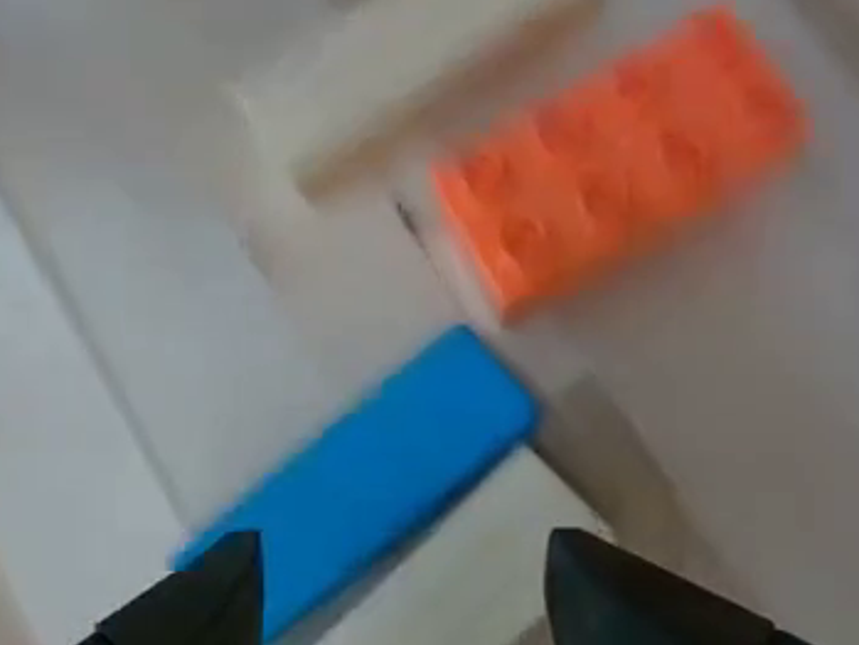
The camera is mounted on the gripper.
Question: If a robot misplaced the long smooth blue bar block seen at column 363, row 481 onto the studded orange brick seen at column 616, row 156's location, which direction in the image fixes it, left or right?
Answer: Left.

Question: Would the centre of the photo get closer to the studded orange brick seen at column 616, row 156 if the studded orange brick seen at column 616, row 156 were nudged slightly rightward?
Answer: No.

